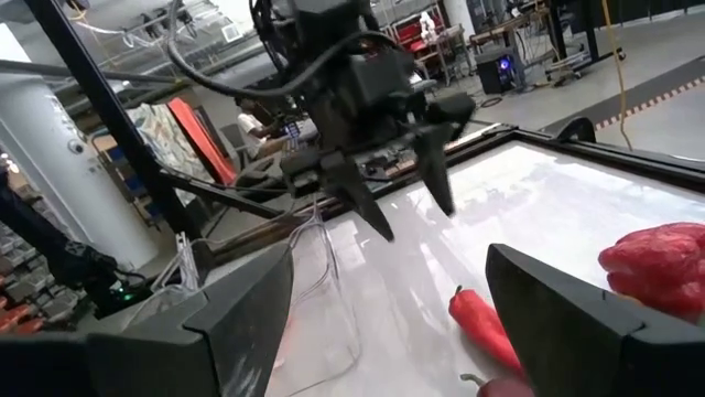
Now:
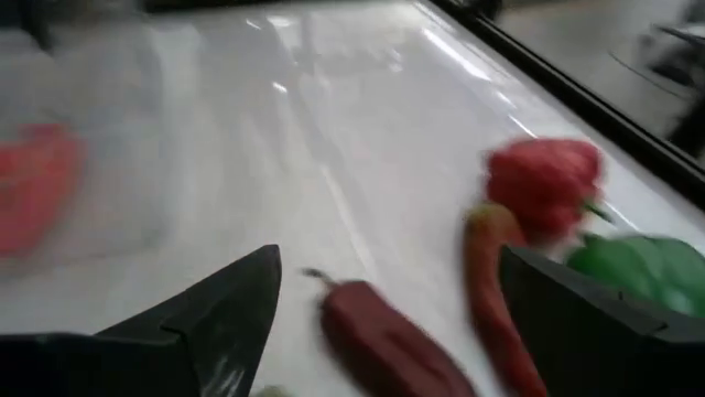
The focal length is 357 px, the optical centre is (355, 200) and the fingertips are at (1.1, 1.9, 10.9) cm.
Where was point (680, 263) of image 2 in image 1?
out of view
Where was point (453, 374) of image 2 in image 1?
out of view
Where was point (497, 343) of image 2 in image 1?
out of view
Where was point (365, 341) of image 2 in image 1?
out of view
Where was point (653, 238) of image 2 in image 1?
out of view
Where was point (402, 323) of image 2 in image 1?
out of view
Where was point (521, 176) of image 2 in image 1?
[632, 267]
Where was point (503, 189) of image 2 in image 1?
[622, 281]
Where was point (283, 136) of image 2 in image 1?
[434, 283]
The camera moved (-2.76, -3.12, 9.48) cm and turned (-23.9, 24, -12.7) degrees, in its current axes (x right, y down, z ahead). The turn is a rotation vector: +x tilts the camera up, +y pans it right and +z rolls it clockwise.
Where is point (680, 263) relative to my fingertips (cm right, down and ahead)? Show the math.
Same point in image 1: out of view, so can't triangulate
Depth by eye ≈ 17.1 cm
Right of the camera = (x - centre x) * depth / focal length = (680 - 355) * 17.1 / 357 = 15.6 cm
Down from the camera = (y - centre y) * depth / focal length = (263 - 200) * 17.1 / 357 = 3.0 cm
From the fingertips = (right, down, depth) - fingertips = (15.6, 3.0, 17.1) - (1.1, 1.9, 10.9) = (14.5, 1.1, 6.2) cm
Between the fingers? no
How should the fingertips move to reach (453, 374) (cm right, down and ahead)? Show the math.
Same point in image 1: out of view, so can't triangulate
Depth by eye ≈ 17.8 cm
Right of the camera = (x - centre x) * depth / focal length = (453 - 355) * 17.8 / 357 = 4.9 cm
Down from the camera = (y - centre y) * depth / focal length = (374 - 200) * 17.8 / 357 = 8.7 cm
From the fingertips = (right, down, depth) - fingertips = (4.9, 8.7, 17.8) - (1.1, 1.9, 10.9) = (3.8, 6.8, 6.9) cm
Between the fingers? no
